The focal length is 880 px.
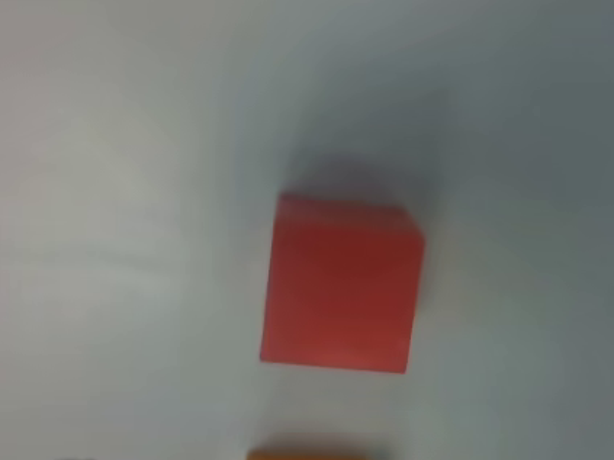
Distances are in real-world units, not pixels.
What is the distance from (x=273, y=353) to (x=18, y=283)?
87 mm

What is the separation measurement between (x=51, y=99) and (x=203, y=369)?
0.093 metres

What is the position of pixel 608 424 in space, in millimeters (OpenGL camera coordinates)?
(100, -65, -287)

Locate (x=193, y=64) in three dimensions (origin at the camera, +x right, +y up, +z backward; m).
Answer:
(-0.033, 0.048, -0.266)

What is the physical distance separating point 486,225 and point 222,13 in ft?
0.335

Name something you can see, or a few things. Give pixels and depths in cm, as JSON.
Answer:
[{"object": "red block", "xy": [341, 282], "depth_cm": 23.6}]

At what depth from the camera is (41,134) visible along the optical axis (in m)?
0.269

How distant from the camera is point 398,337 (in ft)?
0.785

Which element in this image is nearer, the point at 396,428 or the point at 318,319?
the point at 318,319

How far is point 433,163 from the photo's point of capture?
272 mm

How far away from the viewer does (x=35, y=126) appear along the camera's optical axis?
0.880 feet

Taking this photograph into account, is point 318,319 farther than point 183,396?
No

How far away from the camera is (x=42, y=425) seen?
0.283m

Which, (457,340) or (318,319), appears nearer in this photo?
(318,319)

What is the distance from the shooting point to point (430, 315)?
0.280 metres

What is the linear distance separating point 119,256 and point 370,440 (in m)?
0.100

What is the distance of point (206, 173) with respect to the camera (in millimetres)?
271

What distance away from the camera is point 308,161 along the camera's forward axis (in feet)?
0.891
